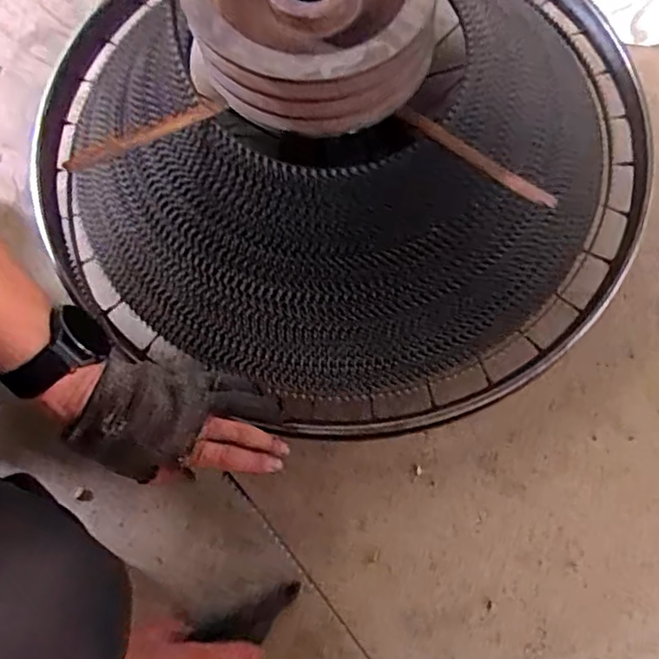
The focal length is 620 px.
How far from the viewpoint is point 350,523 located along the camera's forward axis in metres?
0.587

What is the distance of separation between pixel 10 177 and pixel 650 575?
0.813 m

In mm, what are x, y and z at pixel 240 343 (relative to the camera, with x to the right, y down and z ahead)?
(-78, 15, 578)

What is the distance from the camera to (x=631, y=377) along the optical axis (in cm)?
61.8

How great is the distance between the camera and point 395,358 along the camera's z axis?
56.2cm

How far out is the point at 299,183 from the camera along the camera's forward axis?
1.698 feet

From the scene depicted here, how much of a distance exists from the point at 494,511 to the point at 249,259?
13.06 inches

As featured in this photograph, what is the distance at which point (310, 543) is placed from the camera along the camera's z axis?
586 millimetres

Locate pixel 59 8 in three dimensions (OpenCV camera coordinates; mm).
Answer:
(-329, -393, 851)

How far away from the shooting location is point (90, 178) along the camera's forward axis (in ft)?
2.157

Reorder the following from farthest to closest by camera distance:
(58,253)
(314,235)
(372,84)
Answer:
1. (58,253)
2. (314,235)
3. (372,84)

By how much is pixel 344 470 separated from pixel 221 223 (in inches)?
10.03

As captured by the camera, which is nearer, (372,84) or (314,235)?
(372,84)

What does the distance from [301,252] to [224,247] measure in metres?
0.069

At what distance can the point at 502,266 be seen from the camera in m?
0.562

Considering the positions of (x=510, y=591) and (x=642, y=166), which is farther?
(x=642, y=166)

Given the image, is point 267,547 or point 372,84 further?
point 267,547

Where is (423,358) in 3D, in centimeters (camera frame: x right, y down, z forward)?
(8.8, 2.8, 56.4)

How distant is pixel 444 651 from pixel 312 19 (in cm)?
54.8

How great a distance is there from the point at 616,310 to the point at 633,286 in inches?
1.39

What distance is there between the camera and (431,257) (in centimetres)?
53.9

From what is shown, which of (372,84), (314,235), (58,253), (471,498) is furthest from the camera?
(58,253)

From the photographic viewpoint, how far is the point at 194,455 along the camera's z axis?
0.487 metres
